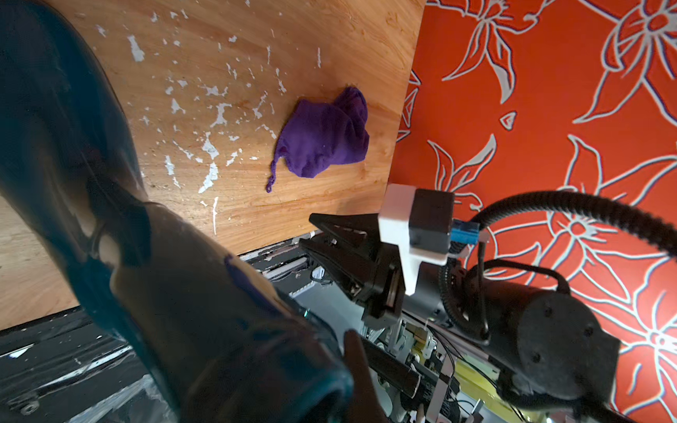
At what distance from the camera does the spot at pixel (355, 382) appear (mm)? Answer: About 74 mm from the camera.
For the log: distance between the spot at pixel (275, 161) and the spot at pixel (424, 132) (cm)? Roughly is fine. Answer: Around 54 cm, point to point.
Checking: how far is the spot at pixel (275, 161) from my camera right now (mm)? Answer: I'd estimate 393 mm.
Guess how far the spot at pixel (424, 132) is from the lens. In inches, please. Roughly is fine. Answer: Estimated at 31 in.
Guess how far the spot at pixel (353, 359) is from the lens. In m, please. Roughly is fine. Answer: Somewhere near 0.08 m.
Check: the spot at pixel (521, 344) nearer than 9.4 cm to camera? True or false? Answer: false
